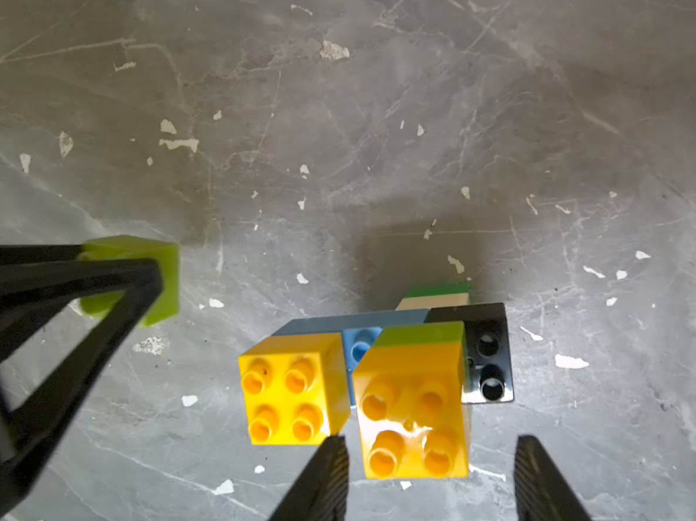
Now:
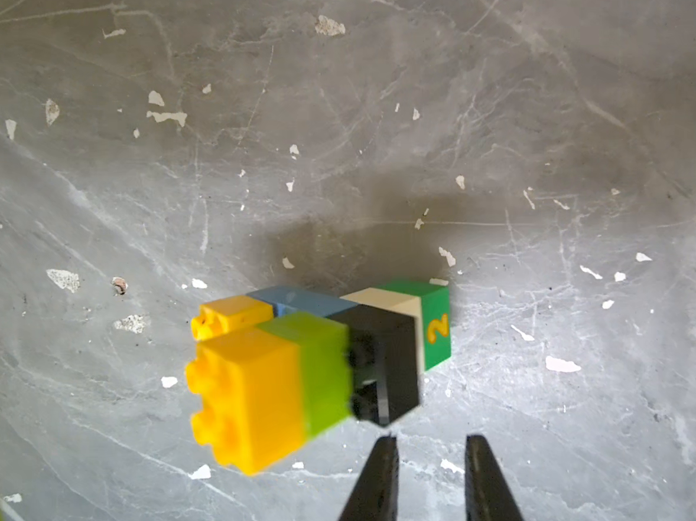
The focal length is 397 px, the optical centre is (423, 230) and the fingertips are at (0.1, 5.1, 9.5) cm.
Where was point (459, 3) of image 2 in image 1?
[457, 24]
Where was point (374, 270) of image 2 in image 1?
[386, 281]
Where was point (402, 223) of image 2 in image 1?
[411, 234]
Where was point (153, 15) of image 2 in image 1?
[163, 47]
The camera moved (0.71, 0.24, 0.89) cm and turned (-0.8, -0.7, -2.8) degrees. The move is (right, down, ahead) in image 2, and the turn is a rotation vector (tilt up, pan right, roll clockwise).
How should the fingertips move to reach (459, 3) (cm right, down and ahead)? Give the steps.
In image 1: (457, 24)
Lens distortion: small
With the camera's turn undone = (457, 24) rotated by (0.8, 0.7, 2.8) degrees = (472, 19)
Shift in y = 19 − 3 = 16 px
Pixels from centre = 19 − 230 = -211 px
Depth = (focal length × move down − pixels from centre × move ahead) / shift = (397 × 0.24 − (-211) × 0.89) / 16 = (95.28 − (-187.79)) / 16 = 283.07 / 16 = 17.7 cm
Right of the camera ≈ 1.6 cm
Down from the camera ≈ -9.4 cm
Offset = (right, down, depth) − fingertips = (1.6, -9.4, 17.7) − (0.1, 5.1, 9.5) = (1.5, -14.5, 8.2) cm
If I closed now, would that point be between the fingertips? no
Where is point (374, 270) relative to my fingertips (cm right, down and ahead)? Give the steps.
In image 1: (386, 281)
Lens distortion: small
With the camera's turn undone = (386, 281) rotated by (0.8, 0.7, 2.8) degrees = (389, 274)
Shift in x = 389 − 374 = 15 px
Pixels from centre = 389 − 423 = -34 px
Depth = (focal length × move right − pixels from centre × move ahead) / shift = (397 × 0.71 − (-34) × 0.89) / 15 = (281.87 − (-30.26)) / 15 = 312.13 / 15 = 20.8 cm
Right of the camera = (x − centre x) × depth / focal length = (374 − 423) × 20.8 / 397 = -2.6 cm
Down from the camera = (y − centre y) × depth / focal length = (270 − 230) × 20.8 / 397 = 2.1 cm
Offset = (right, down, depth) − fingertips = (-2.6, 2.1, 20.8) − (0.1, 5.1, 9.5) = (-2.7, -3.0, 11.3) cm
If I closed now, would that point be between the fingertips? no
